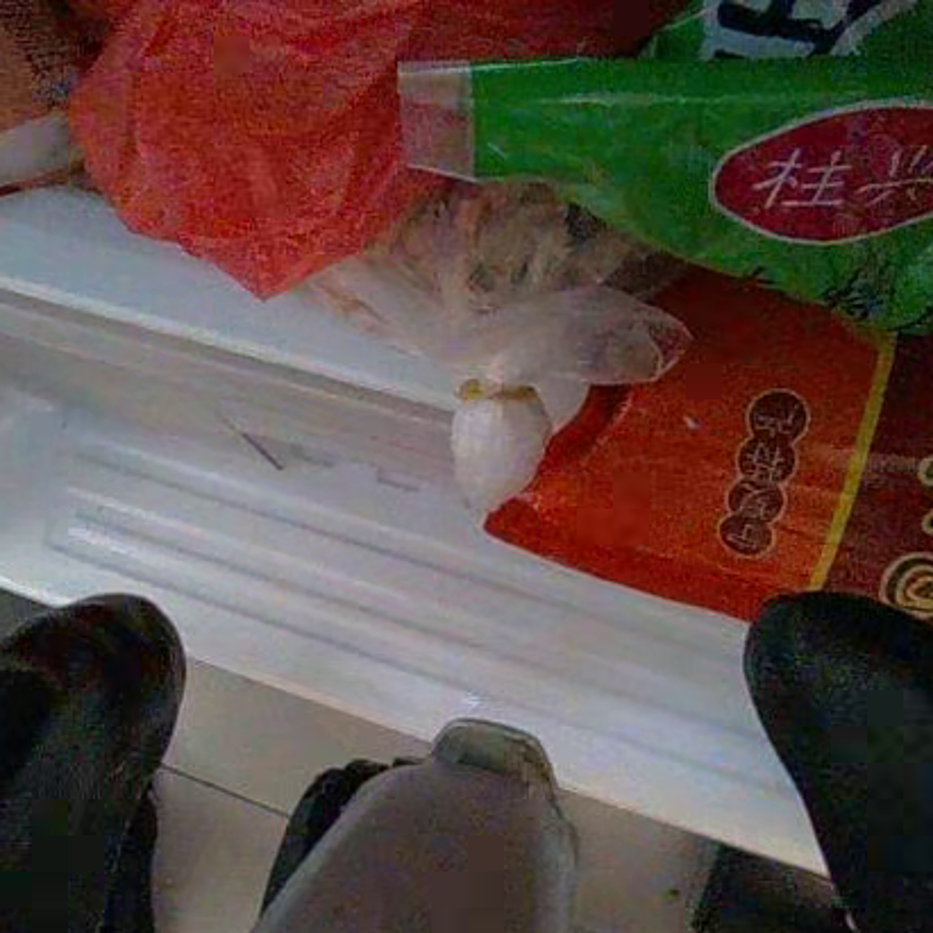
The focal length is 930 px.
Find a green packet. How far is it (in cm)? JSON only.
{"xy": [877, 191], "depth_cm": 12.9}
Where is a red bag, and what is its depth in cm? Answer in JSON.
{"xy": [237, 125], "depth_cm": 16.1}
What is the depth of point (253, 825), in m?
0.583
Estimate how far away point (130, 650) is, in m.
0.091
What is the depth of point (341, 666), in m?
0.472
